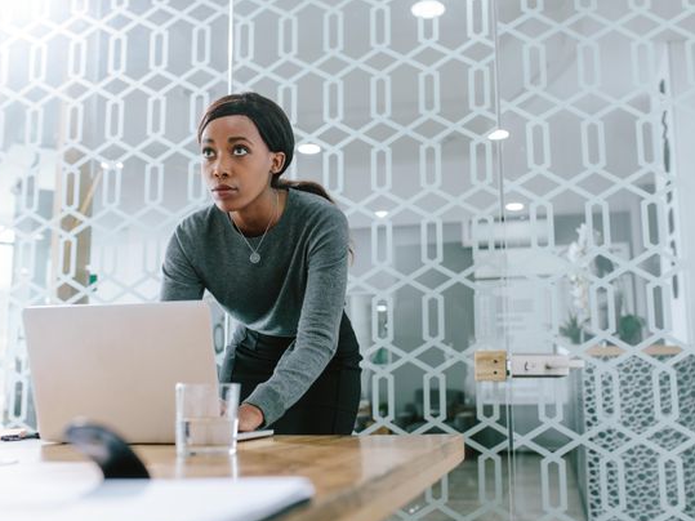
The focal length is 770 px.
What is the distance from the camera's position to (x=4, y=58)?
10.7 feet

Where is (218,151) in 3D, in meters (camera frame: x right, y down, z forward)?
(-0.31, -0.27, 1.91)

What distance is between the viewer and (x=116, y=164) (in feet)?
10.00

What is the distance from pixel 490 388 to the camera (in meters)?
2.50

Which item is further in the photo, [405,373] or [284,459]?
[405,373]

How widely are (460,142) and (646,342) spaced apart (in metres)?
0.90

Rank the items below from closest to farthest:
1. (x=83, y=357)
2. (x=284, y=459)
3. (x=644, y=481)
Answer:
1. (x=284, y=459)
2. (x=83, y=357)
3. (x=644, y=481)

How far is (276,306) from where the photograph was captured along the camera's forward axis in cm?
181

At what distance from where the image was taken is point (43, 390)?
124cm

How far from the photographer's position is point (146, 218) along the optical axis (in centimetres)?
296

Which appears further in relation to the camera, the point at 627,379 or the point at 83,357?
the point at 627,379

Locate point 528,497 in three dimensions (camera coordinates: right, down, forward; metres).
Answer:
(0.57, 0.75, 2.43)

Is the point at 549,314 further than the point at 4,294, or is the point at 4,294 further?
the point at 4,294

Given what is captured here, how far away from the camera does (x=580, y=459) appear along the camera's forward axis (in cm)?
241

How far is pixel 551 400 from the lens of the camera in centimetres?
245

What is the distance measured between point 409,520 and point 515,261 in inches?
36.0

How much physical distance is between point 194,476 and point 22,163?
2.76 metres

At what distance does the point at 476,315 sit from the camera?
8.32 ft

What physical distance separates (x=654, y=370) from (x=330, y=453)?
1.72m

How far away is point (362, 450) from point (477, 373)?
1531 mm

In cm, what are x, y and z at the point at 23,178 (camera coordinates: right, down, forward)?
(-129, -33, 313)

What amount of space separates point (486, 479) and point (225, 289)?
115cm

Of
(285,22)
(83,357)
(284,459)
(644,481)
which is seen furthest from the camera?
(285,22)
